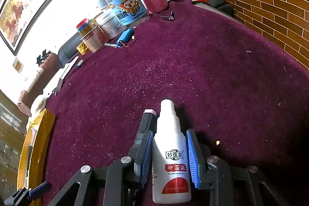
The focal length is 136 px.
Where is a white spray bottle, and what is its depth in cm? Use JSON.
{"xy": [171, 156], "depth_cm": 9.3}
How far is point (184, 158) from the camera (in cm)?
9.5
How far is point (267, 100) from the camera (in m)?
0.107
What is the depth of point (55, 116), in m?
0.296
